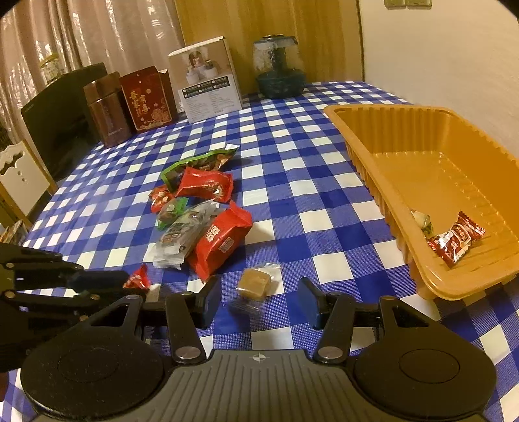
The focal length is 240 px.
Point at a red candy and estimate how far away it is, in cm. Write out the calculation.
Pixel: (202, 183)
Endpoints: (180, 181), (232, 188)
Size in pixels = √((232 - 180)² + (188 - 181)²) = 52 px
True size ≈ 6.2 cm
Distance = focal length · true size / size in pixels = 240 · 6.2 / 52 = 28.6 cm
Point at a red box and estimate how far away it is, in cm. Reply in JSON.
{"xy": [146, 88], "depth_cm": 47.8}
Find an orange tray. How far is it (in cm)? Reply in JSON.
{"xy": [422, 158], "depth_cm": 27.0}
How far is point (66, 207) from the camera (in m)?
0.354
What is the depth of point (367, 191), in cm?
24.2
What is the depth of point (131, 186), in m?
0.354
